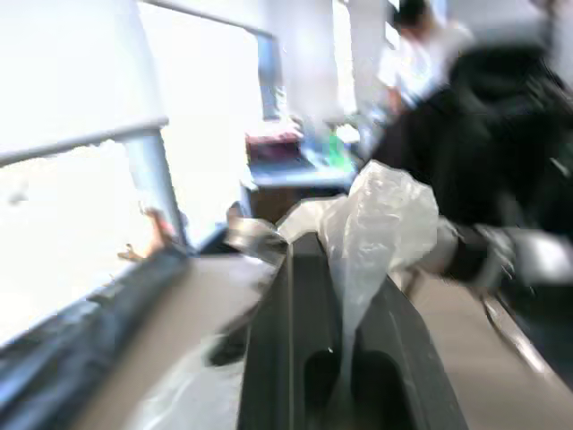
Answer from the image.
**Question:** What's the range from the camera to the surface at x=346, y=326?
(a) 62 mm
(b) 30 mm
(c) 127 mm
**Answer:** (a)

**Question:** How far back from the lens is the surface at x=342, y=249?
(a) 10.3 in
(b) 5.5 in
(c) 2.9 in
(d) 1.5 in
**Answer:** (c)

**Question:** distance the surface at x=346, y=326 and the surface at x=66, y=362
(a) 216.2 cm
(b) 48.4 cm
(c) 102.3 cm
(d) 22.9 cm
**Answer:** (b)

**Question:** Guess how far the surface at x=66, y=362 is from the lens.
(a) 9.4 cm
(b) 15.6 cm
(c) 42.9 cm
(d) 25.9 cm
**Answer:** (c)

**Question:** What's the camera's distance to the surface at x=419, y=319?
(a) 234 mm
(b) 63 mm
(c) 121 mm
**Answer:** (b)

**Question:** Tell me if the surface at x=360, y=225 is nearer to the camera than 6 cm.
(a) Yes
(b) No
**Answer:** (b)

